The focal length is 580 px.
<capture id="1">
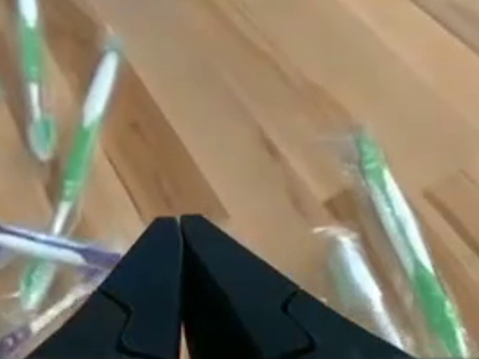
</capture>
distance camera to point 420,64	347 mm
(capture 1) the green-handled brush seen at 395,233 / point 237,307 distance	236 mm
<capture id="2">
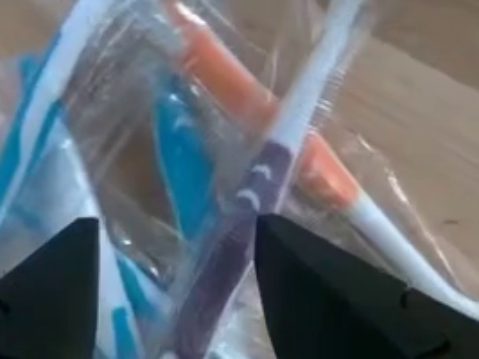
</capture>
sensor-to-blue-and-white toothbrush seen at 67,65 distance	112 mm
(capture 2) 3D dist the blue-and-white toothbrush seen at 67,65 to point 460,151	83 mm
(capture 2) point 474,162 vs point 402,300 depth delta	55 mm
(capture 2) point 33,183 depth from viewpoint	127 mm
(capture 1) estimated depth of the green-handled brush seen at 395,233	295 mm
